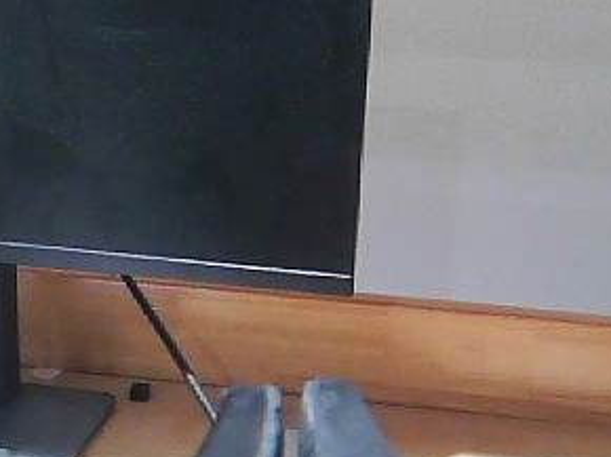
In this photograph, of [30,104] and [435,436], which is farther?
[435,436]

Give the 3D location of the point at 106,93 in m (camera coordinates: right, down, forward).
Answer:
(-0.115, -0.078, 0.591)

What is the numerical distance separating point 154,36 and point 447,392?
368 mm

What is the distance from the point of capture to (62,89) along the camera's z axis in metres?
0.594

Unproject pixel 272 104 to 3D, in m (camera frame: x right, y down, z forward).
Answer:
(-0.018, -0.071, 0.582)

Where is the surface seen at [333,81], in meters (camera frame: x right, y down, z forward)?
(0.016, -0.083, 0.577)

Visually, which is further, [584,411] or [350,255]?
[584,411]

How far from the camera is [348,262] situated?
1.936 ft

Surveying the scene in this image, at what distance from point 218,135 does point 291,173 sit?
48 millimetres

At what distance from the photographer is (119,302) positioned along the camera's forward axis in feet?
2.666

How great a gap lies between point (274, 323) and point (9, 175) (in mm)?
262

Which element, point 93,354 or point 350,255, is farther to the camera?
point 93,354

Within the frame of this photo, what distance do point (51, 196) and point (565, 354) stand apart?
1.279ft

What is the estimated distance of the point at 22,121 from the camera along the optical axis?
0.602 meters

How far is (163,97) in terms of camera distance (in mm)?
588

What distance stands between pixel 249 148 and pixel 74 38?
118 mm

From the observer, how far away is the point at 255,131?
0.587m

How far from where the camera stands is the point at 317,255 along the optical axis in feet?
1.976

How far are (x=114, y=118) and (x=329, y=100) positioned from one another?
0.125 metres

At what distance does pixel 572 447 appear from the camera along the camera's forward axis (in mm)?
749

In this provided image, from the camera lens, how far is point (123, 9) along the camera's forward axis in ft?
1.895
